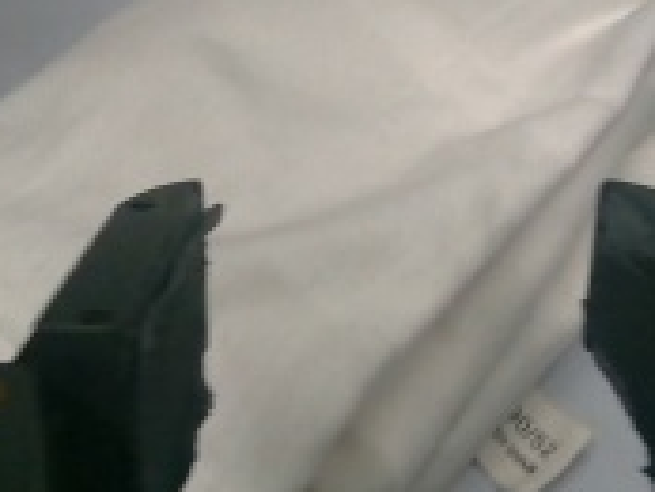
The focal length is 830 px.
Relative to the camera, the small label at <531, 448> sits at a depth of 7 in.
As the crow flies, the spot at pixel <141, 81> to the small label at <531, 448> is 5 in.
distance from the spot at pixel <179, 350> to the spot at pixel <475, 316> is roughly 4 in
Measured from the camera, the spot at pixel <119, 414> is 3 in away.
